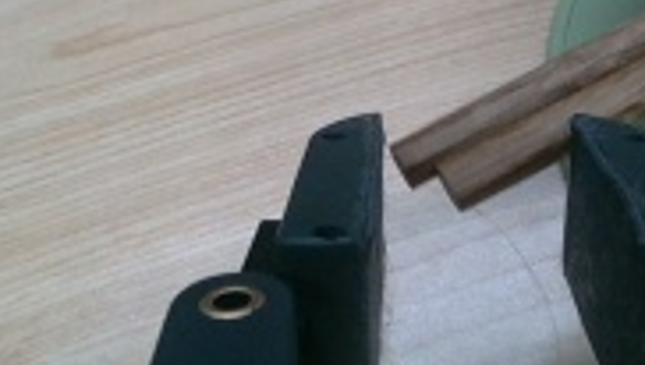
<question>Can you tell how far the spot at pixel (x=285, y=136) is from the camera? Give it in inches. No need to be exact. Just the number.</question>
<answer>7</answer>
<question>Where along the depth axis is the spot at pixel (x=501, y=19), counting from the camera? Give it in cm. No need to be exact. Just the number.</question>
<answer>19</answer>
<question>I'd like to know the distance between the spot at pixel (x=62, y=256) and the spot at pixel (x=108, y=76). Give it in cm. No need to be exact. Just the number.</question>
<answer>5</answer>
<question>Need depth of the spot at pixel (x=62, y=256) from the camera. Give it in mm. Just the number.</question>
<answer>188</answer>
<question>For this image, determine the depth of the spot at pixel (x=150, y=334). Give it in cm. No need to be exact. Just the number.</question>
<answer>17</answer>
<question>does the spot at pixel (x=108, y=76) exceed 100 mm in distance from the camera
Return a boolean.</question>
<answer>true</answer>
